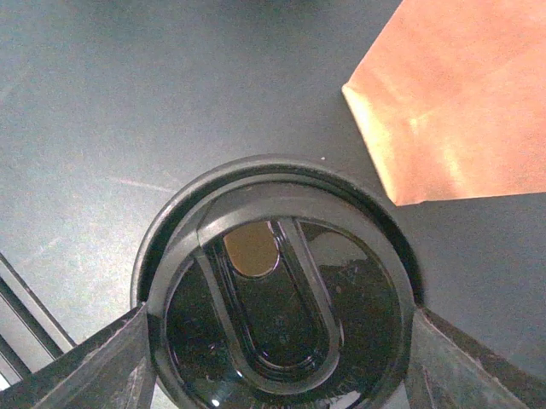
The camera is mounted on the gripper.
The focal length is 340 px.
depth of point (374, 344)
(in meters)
0.094 meters
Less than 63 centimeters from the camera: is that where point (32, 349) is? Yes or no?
Yes
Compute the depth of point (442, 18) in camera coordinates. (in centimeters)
16.2 centimeters
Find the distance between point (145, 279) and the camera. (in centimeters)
10.1 centimeters
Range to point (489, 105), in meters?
0.159 meters
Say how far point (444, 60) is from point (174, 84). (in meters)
0.222 meters
